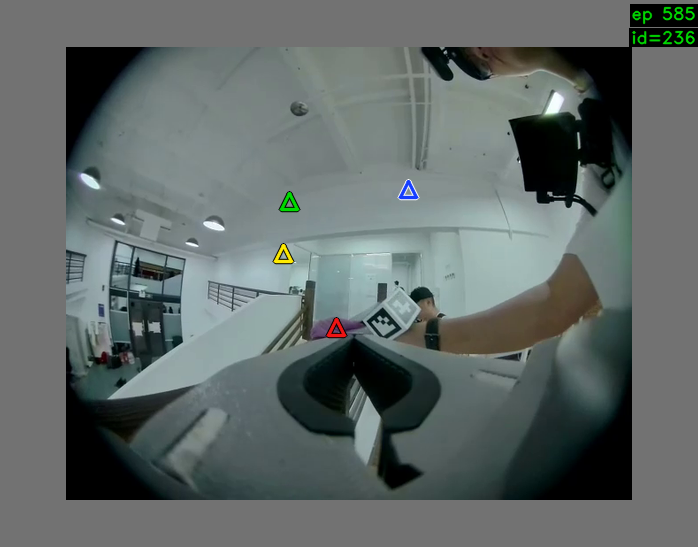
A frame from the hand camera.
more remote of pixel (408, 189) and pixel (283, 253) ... Pixel (283, 253).
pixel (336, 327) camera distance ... 0.34 m.
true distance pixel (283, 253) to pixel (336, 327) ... 3.25 m.
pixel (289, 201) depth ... 2.88 m.
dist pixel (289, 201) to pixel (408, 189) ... 2.65 m.
